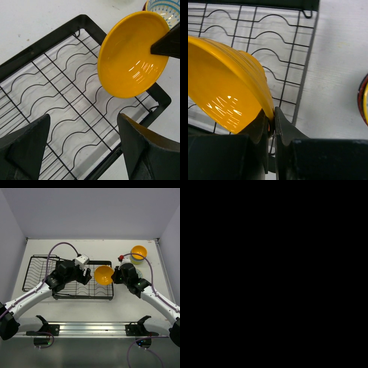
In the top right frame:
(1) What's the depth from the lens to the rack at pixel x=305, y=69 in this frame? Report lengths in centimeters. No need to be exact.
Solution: roughly 29 cm
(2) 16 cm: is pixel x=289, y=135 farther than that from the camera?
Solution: no
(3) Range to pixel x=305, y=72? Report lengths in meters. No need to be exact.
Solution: roughly 0.29 m
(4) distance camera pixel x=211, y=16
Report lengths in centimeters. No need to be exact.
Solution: roughly 34 cm
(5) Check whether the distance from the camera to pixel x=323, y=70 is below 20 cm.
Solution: no
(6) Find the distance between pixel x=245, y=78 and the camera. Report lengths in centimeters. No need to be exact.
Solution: roughly 9 cm
